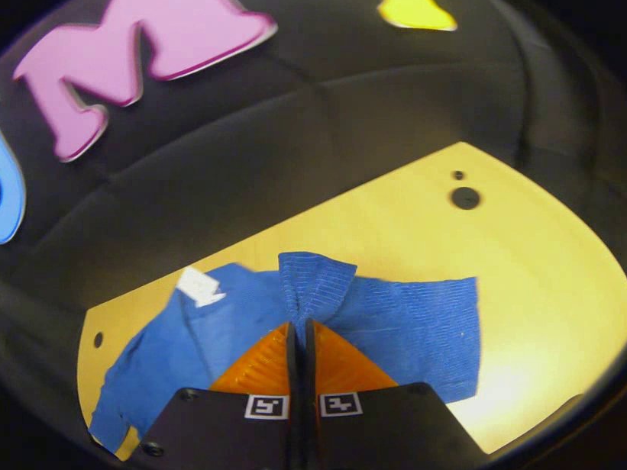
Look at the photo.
Tell me how far it is between the spot at column 302, row 151 and the spot at column 382, row 238. In cm, please. Round it. Say it as you would aloud.
Twenty-three centimetres.

in the picture how much farther away the spot at column 302, row 151 is than the spot at column 347, row 74
In cm, please. Round it. Say it as you would aloud.
Ten centimetres.

What's the camera depth reading for the spot at column 382, row 238 (cm)? Round it. Say it as you would aloud.
Forty centimetres.

Roughly how far is the spot at column 185, row 242 from the spot at column 347, row 74 in the actual scene (cm)? Round it. Say it as you would aloud.
Fifty-two centimetres.

Which is farther from the spot the photo was taken from, the spot at column 289, row 246 or the spot at column 194, row 262?
The spot at column 194, row 262.

Looking at this photo, what's the depth of the spot at column 267, row 200 (cm)? Round it. Say it as you would aloud.
Fifty centimetres.

Could you estimate how far the spot at column 185, row 242 is from the camera (cm)? Round it. Say it as you would aloud.
Fifty centimetres.

